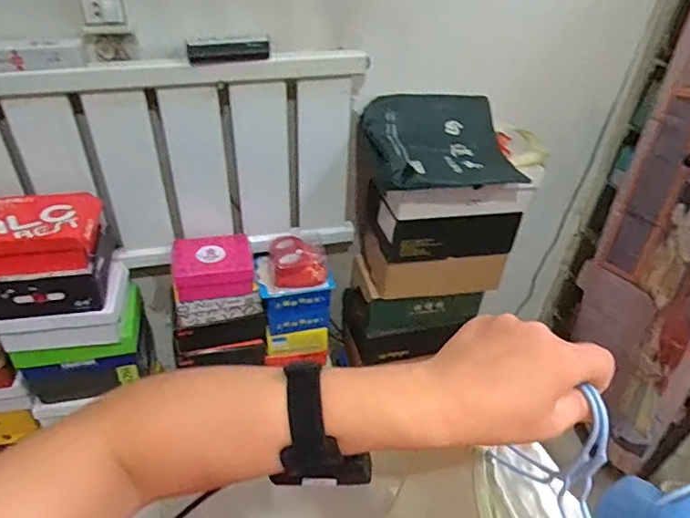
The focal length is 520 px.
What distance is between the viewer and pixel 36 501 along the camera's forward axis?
27.0 centimetres

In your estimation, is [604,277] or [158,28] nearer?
[158,28]

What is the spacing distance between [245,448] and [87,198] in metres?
0.905

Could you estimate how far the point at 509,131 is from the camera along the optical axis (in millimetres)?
1269

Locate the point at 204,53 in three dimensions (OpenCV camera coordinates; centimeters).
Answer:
(-27.3, -40.0, 101.3)

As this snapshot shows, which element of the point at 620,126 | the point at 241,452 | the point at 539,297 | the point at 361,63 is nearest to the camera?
the point at 241,452

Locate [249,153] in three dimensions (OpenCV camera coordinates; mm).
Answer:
(-218, -239, 1188)

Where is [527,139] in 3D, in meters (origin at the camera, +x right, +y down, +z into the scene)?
(0.441, -0.288, 1.280)

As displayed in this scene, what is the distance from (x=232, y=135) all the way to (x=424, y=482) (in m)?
0.864

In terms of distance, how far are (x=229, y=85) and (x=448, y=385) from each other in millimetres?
923

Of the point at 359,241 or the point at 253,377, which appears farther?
the point at 359,241

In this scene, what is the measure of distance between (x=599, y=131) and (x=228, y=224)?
1.048 metres

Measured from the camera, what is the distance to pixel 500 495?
44.0 cm

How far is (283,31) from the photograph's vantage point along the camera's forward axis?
108.3 centimetres

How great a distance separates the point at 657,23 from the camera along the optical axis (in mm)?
1308

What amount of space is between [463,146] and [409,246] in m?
0.263

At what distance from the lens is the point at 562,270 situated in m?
1.775

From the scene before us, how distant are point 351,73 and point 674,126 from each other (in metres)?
0.768

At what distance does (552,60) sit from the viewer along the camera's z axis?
1.384 m

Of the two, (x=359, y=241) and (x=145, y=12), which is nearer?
(x=145, y=12)

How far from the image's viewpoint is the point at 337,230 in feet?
4.452

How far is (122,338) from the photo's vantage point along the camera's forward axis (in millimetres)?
1127

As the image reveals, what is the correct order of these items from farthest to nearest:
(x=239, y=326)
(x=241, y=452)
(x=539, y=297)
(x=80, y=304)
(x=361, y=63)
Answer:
(x=539, y=297), (x=239, y=326), (x=361, y=63), (x=80, y=304), (x=241, y=452)
